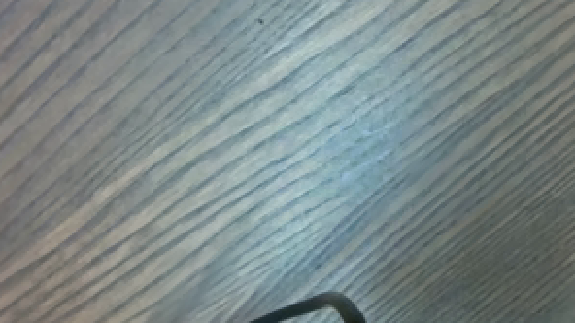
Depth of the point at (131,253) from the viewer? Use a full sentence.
In this image, the depth of the point at (131,253) is roughly 11.1 inches.
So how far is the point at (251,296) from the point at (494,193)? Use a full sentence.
distance from the point at (251,296) to the point at (494,193) is roughly 4.4 inches
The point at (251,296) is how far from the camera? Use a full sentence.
Seen from the camera, the point at (251,296) lies at a depth of 10.7 inches.
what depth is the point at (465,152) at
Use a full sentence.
The camera sees the point at (465,152) at a depth of 10.1 inches.
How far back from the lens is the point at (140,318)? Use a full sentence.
The picture puts the point at (140,318) at a depth of 11.1 inches.
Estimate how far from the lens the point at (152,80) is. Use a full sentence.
Judging by eye, the point at (152,80) is 11.1 inches from the camera.
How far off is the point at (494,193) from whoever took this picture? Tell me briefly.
The depth of the point at (494,193) is 10.0 inches.
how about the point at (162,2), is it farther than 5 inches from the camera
Yes
